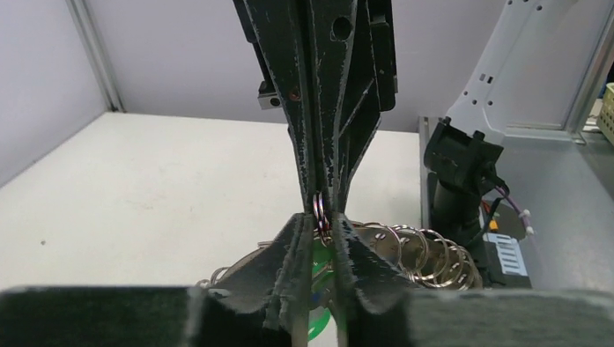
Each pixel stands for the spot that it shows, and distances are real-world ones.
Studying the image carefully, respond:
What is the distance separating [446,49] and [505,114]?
31.9 cm

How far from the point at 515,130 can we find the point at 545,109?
0.07 metres

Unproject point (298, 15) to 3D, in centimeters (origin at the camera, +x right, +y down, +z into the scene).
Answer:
(-0.3, -6.5, 15.7)

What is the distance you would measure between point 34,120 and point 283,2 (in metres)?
0.75

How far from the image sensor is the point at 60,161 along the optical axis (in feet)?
2.38

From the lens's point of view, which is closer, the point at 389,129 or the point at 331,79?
the point at 331,79

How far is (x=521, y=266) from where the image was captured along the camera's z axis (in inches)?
18.38

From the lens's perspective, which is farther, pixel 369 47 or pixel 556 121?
pixel 556 121

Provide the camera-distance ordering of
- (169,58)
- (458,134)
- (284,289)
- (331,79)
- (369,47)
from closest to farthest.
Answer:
(284,289)
(331,79)
(369,47)
(458,134)
(169,58)

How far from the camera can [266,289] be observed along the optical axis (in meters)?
0.08

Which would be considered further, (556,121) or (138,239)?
(556,121)

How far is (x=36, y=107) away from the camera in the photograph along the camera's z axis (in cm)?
72.9

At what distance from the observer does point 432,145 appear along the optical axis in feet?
1.57

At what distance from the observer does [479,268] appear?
0.46 metres

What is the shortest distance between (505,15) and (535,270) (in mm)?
309

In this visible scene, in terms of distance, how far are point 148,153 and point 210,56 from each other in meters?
0.24

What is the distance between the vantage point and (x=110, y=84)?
90.1cm

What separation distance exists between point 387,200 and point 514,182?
0.22 meters

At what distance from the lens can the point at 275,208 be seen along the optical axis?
0.59 meters

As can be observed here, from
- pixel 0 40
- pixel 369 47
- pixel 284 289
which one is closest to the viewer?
pixel 284 289

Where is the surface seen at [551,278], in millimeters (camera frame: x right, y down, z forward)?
(300, 129, 450)

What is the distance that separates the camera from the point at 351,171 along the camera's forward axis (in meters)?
0.18

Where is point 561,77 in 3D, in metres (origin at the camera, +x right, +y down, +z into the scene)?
(0.469, -0.176, 0.674)
